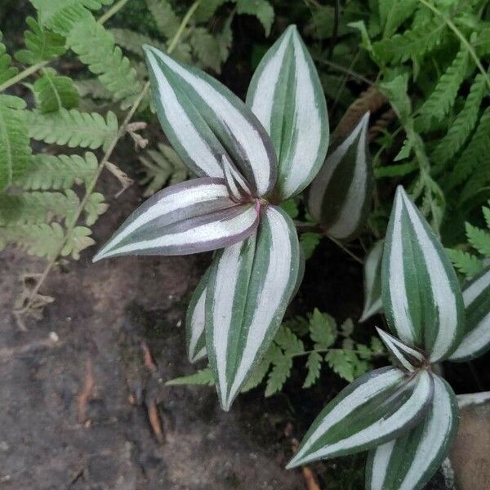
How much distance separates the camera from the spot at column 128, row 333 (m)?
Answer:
Around 0.299m.
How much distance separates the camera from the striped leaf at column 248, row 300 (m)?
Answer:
Around 0.250m.
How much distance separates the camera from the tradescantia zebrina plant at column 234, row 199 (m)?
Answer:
Around 0.258m.
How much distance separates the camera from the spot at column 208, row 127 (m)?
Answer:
Around 0.259m.
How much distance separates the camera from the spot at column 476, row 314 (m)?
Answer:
Around 0.267m.
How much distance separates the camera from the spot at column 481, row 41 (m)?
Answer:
Around 0.292m.
